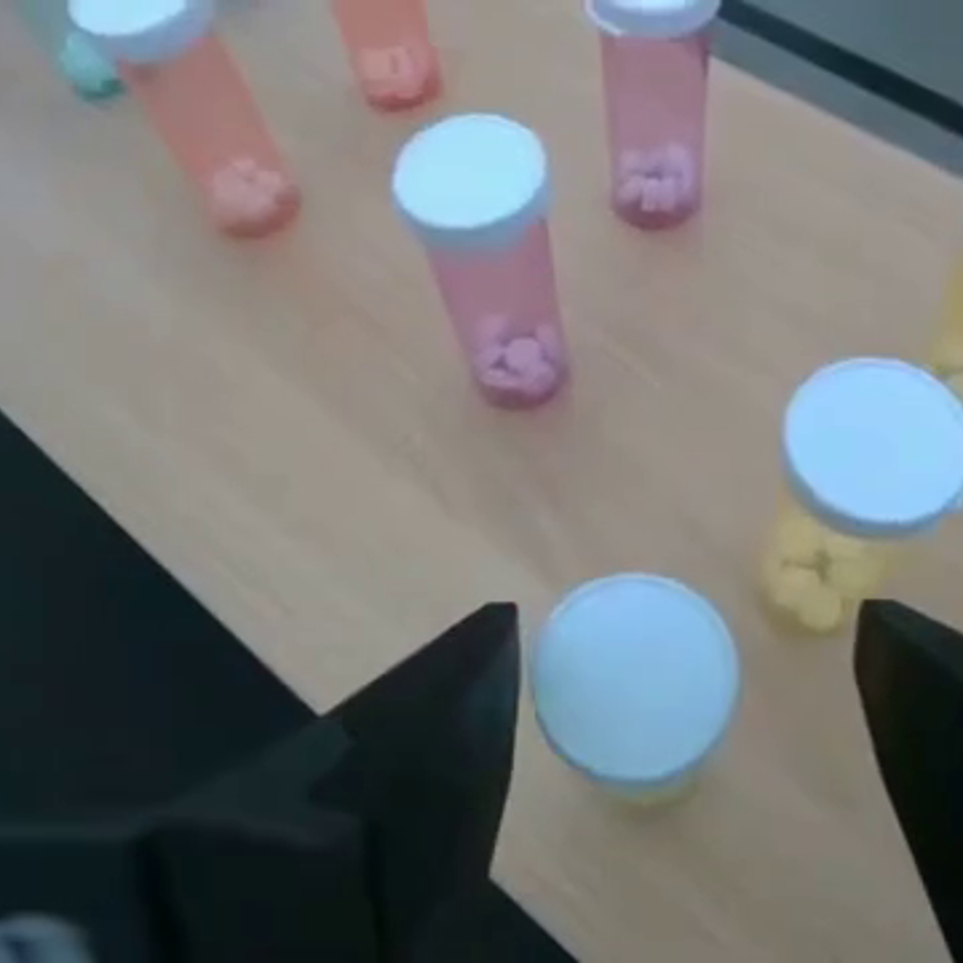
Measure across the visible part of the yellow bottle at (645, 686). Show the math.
Real size ~ 2.5 cm
Opposite edges: (547, 621), (721, 737)
Size in pixels = sqrt((721 - 547)**2 + (737 - 621)**2) = 209 px
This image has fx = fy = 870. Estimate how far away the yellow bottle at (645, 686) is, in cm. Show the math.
Depth = focal length * real size / size in pixels = 870 * 2.5 / 209 = 10.4 cm
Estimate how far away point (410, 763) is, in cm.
6.6
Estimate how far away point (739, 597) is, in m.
0.174
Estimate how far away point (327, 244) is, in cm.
22.1
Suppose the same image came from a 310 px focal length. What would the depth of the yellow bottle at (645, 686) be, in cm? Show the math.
Depth = focal length * real size / size in pixels = 310 * 2.5 / 209 = 3.7 cm
